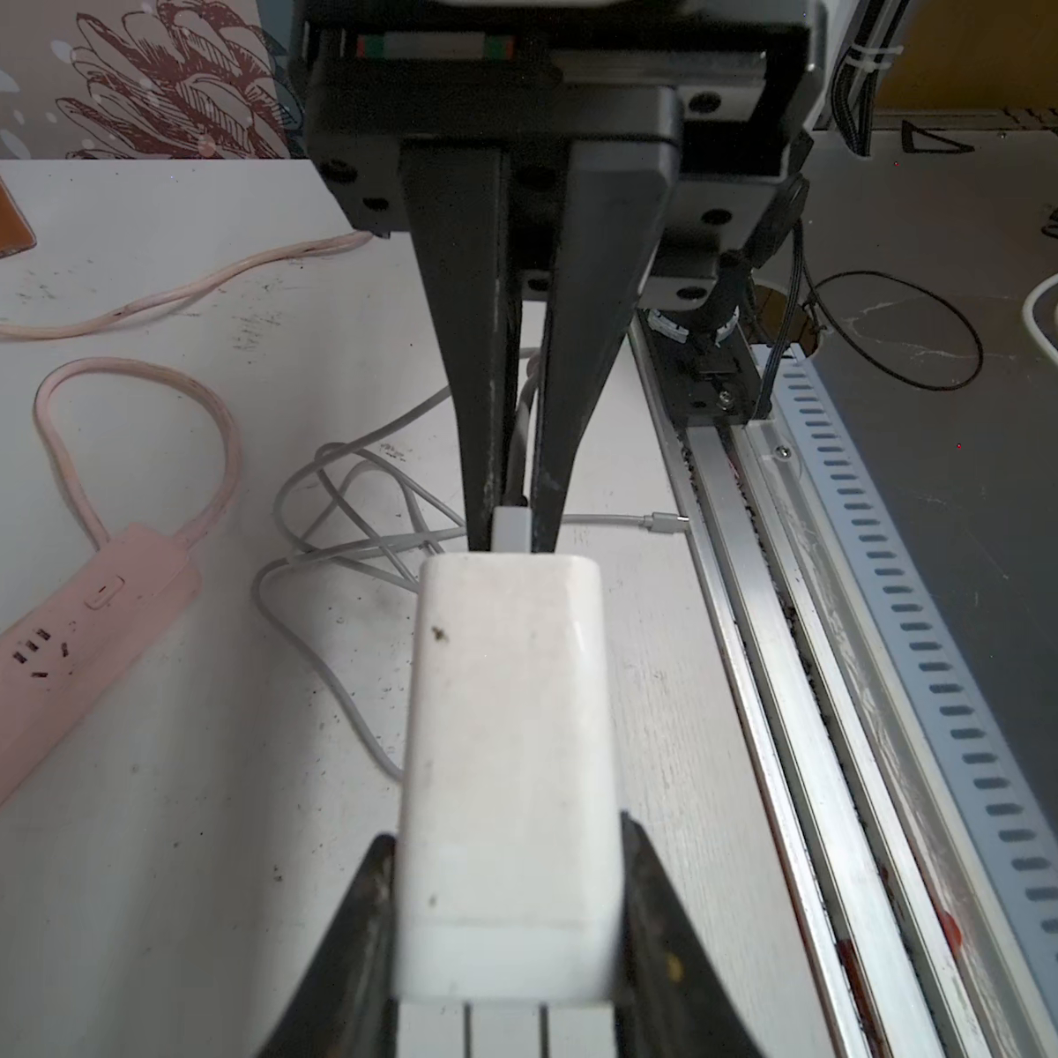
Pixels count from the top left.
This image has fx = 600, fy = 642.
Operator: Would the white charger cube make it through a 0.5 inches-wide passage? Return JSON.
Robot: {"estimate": false}
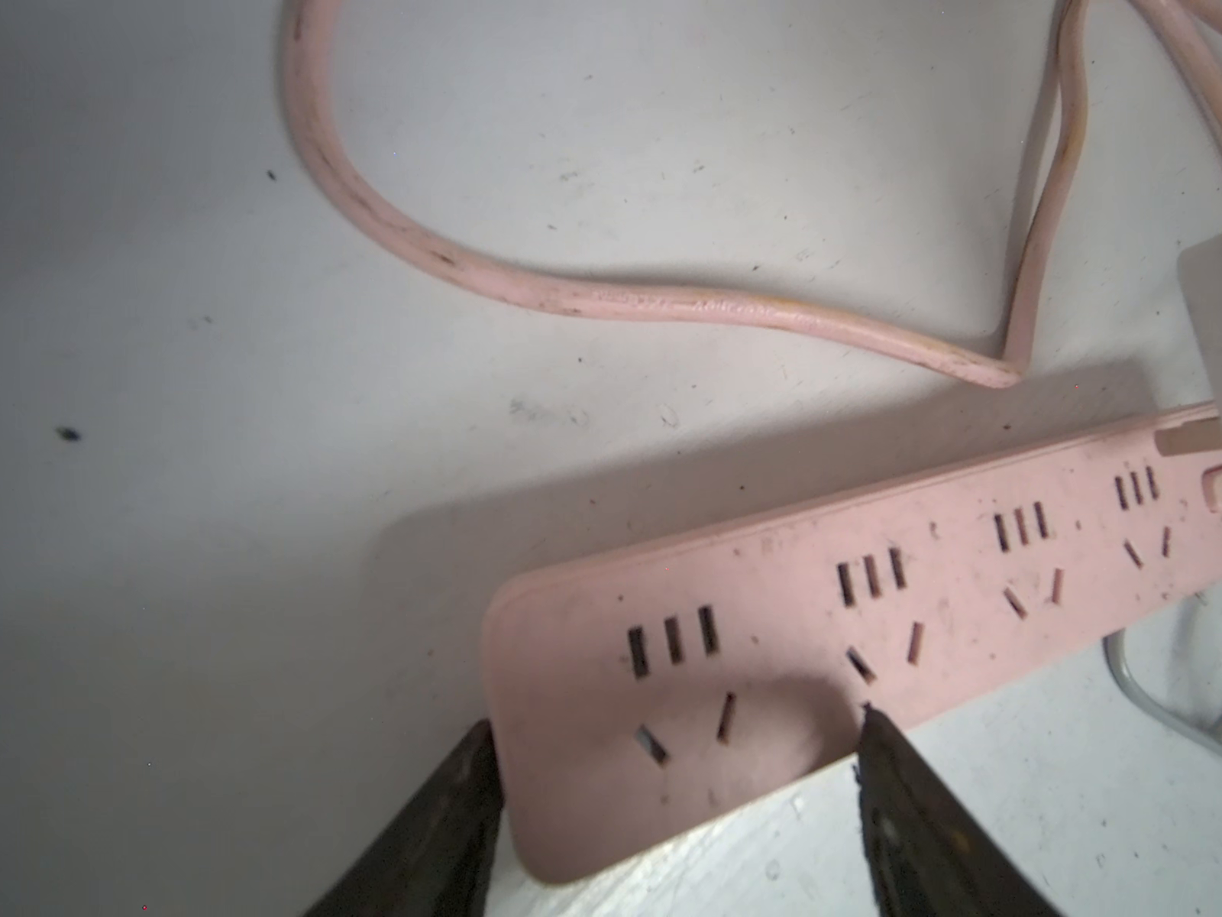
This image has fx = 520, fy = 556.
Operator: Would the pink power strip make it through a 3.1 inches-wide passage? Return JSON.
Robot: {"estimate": true}
